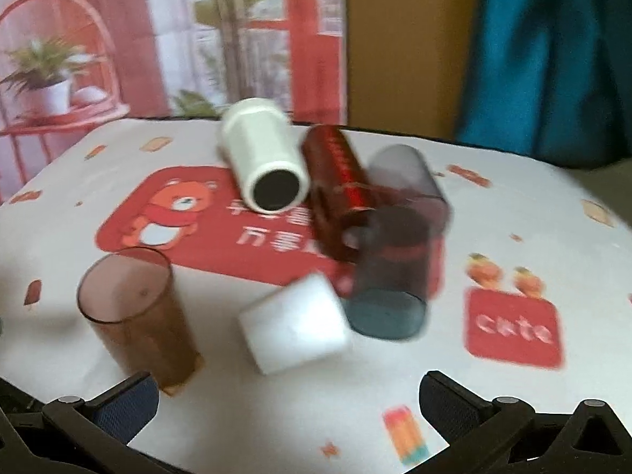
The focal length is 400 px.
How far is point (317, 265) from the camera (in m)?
0.374
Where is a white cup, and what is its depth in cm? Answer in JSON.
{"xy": [294, 324], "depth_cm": 26.7}
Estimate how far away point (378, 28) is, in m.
0.582
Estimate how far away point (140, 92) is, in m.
0.800
